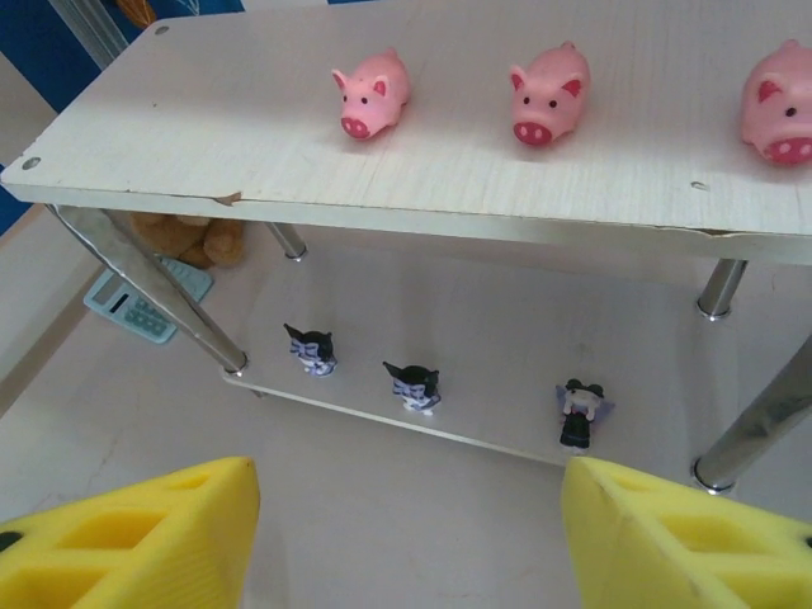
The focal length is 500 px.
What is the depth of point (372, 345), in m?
0.524
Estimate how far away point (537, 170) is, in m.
0.218
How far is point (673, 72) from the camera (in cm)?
23.5
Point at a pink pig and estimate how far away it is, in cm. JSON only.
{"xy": [553, 88], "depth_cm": 20.8}
